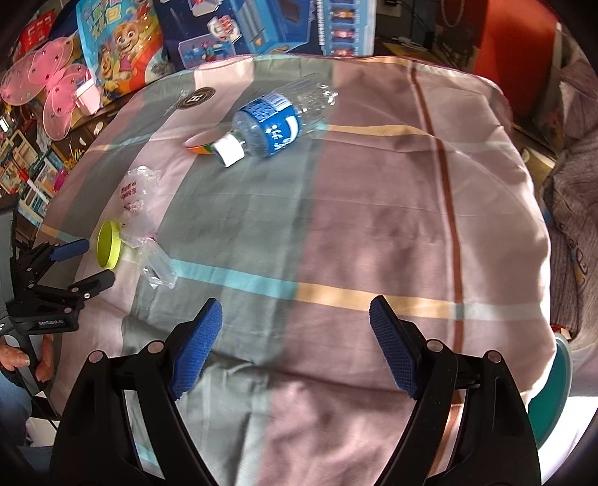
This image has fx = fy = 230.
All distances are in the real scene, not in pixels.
* **line length the spot at pixel (460, 237) to the spot at pixel (326, 431):** 20.5 cm
* **depth at the spot at pixel (326, 431):** 12.2 cm
* **more distant: the spot at pixel (209, 203) or the spot at pixel (460, 237):** the spot at pixel (209, 203)
* **the spot at pixel (273, 217) range from camera:** 21.1 cm
